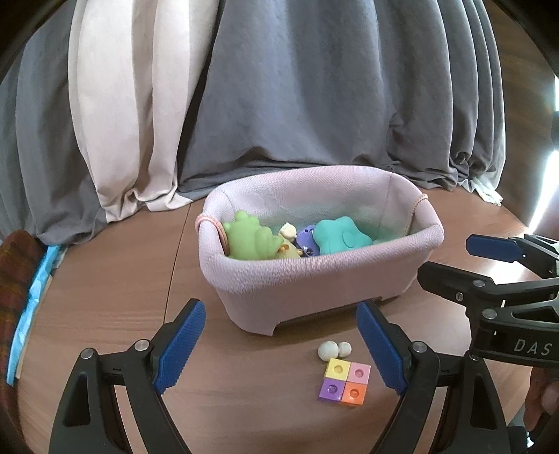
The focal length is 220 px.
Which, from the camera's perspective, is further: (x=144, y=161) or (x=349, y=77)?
(x=144, y=161)

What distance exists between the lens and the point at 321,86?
14.81 inches

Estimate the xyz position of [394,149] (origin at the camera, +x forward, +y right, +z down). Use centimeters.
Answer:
(48.6, 31.2, -25.3)

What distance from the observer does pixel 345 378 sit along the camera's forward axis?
153 mm

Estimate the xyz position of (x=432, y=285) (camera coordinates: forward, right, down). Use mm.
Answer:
(101, 89, 25)

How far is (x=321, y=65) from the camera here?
0.345 m

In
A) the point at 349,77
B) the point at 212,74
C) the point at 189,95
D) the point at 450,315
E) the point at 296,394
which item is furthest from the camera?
the point at 349,77

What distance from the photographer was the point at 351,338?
0.202 meters

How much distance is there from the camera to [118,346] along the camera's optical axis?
18.9 cm

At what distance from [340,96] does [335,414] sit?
1.740 ft

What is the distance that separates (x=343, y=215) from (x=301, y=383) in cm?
20.2

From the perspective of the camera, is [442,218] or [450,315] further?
[442,218]

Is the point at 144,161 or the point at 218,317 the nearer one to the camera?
the point at 218,317

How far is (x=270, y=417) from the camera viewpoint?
14.4 cm

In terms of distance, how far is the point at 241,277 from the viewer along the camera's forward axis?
0.452 ft

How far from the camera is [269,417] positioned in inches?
5.67

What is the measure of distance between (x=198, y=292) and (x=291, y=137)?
0.371 meters

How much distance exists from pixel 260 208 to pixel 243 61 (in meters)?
0.269

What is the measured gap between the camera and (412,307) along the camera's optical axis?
0.721 ft

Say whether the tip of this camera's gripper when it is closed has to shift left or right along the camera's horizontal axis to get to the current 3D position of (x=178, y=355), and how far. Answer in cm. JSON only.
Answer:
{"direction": "left", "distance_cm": 4.2}

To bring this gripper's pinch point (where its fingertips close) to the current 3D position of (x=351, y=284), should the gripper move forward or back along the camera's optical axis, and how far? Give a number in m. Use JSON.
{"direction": "forward", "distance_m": 0.036}

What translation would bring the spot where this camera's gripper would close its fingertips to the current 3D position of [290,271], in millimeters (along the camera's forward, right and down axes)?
(7, 7, -16)

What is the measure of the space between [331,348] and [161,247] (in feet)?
1.008

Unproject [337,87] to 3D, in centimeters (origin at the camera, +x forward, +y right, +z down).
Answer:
(36.3, 12.5, -33.4)

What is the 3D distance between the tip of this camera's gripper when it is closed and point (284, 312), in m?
0.054

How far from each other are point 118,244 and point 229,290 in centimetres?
35.5

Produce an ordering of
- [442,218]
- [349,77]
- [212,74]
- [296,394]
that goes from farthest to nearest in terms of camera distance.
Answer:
[442,218]
[349,77]
[212,74]
[296,394]
